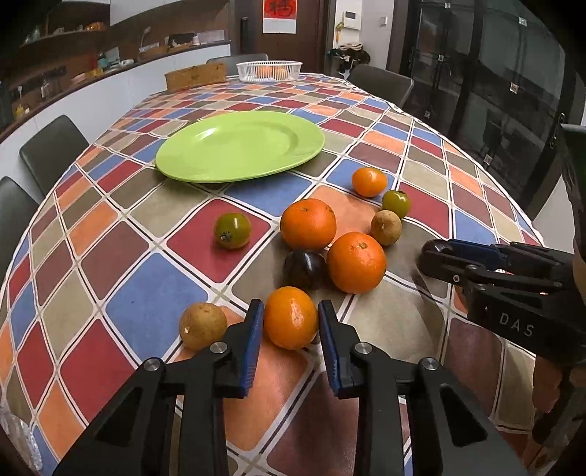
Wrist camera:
What distance is the white basket from the camera at? 0.613 meters
Please tell me the depth of the green plate as seen from the camera. 0.271 meters
Width across the green fruit at [233, 229], please. 0.027 meters
